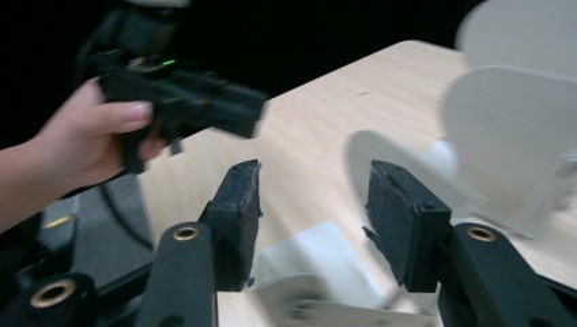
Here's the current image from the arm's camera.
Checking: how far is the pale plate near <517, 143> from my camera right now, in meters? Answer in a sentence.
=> The pale plate near <517, 143> has a depth from the camera of 0.22 m.
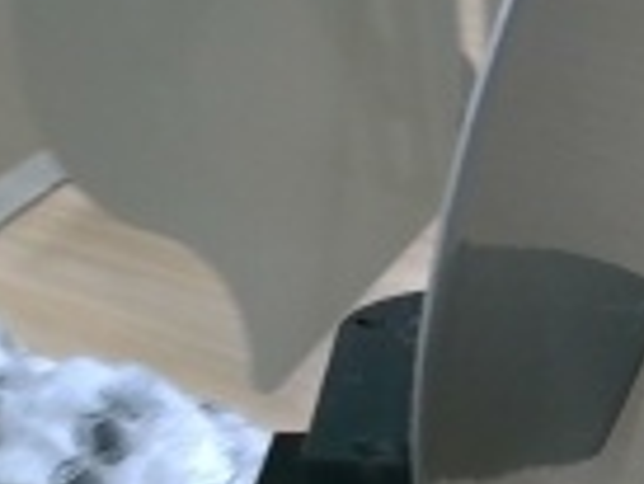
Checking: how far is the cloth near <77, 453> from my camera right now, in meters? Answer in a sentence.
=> The cloth near <77, 453> has a depth from the camera of 0.20 m.
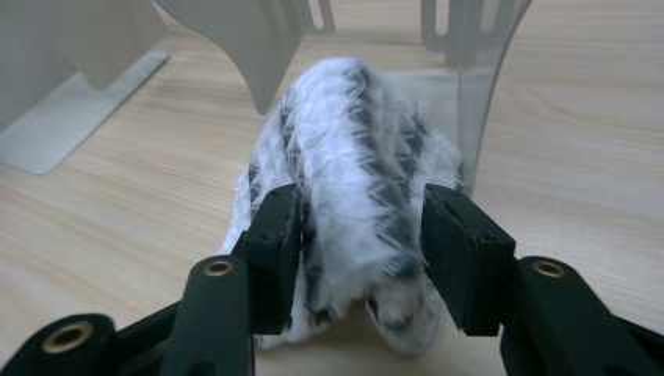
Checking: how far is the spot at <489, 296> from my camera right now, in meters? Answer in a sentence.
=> The spot at <489, 296> has a depth from the camera of 0.07 m.
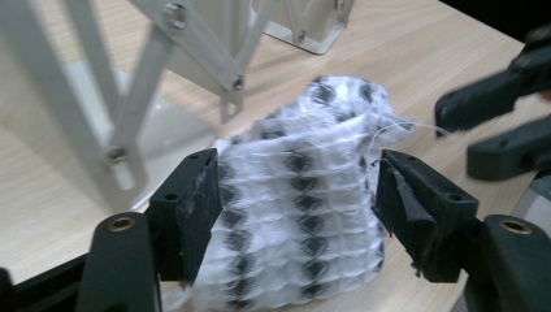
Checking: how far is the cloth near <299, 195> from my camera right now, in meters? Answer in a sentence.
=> The cloth near <299, 195> has a depth from the camera of 0.12 m.
